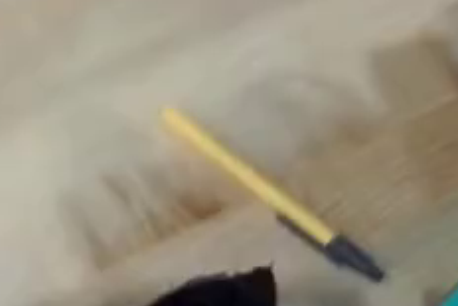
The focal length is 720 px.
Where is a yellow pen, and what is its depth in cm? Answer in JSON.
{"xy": [344, 253], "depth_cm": 37.7}
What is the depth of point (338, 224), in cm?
38.8
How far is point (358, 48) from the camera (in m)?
0.410
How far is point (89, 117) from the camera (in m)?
0.383
